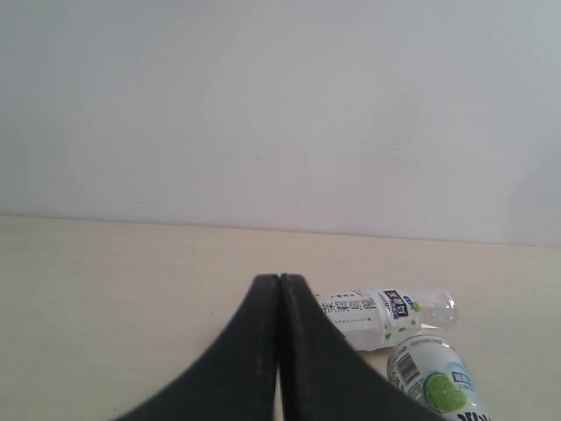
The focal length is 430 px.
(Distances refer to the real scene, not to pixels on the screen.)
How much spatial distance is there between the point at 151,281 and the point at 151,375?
155 millimetres

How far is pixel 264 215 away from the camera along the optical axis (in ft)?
2.36

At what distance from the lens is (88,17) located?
0.55 meters

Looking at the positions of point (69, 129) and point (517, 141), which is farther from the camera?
point (517, 141)

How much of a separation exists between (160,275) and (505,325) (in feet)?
1.50

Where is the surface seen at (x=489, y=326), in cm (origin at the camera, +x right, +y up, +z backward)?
(27.5, -17.7, -57.0)

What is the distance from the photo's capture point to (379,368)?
45.4cm

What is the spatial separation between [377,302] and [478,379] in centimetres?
13.7

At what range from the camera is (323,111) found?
664 millimetres

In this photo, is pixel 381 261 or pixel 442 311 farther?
pixel 381 261

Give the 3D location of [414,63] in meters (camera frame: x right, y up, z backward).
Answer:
(0.207, 0.195, -0.663)

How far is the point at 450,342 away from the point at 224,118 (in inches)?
16.58

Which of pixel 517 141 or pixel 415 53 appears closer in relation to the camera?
pixel 415 53

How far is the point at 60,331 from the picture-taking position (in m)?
0.43

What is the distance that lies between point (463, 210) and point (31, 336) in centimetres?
70.5

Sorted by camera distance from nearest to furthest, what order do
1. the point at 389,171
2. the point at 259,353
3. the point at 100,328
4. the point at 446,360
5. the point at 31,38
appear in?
the point at 259,353 < the point at 446,360 < the point at 100,328 < the point at 31,38 < the point at 389,171

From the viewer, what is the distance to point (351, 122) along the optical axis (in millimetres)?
681

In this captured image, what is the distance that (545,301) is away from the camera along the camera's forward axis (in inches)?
26.10

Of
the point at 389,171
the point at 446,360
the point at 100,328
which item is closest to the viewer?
the point at 446,360

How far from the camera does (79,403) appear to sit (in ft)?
1.17

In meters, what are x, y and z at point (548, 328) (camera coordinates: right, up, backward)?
(0.365, -0.186, -0.590)

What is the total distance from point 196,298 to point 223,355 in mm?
461

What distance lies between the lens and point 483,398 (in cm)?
44.0
